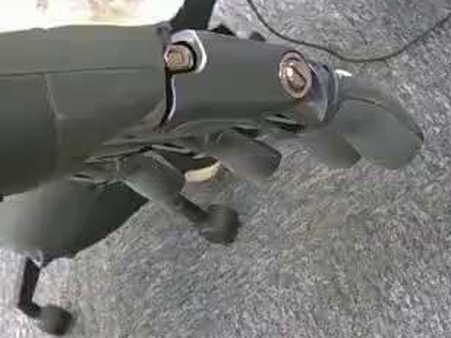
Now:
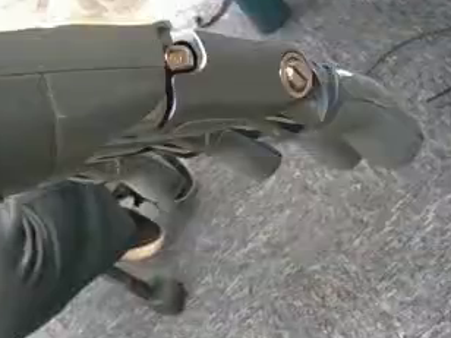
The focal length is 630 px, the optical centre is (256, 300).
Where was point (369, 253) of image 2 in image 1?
[442, 202]
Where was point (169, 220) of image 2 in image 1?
hidden
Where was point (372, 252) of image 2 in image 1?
[445, 201]
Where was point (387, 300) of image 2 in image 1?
out of view
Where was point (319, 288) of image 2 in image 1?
[383, 233]
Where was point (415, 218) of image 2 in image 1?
out of view
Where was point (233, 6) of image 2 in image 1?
out of view
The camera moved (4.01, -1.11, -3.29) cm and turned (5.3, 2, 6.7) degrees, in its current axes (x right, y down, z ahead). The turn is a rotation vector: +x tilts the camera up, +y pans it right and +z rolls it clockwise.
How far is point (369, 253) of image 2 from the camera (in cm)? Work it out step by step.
In image 1: (442, 202)
Lens distortion: small
Without the rotation = (442, 202) rotated by (-5.3, -2, -6.7) degrees = (407, 242)
Shift in x = 407 - 369 = 38 px
Pixels from centre = 407 - 256 = 151 px
Depth = (focal length × move right - pixels from centre × move ahead) / shift = (630 × 4.01 - 151 × (-3.29)) / 38 = (2526.3 - (-496.79)) / 38 = 3023.09 / 38 = 79.6 cm
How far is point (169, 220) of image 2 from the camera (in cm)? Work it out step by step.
In image 1: hidden, so can't triangulate
Estimated depth ≈ 103.2 cm
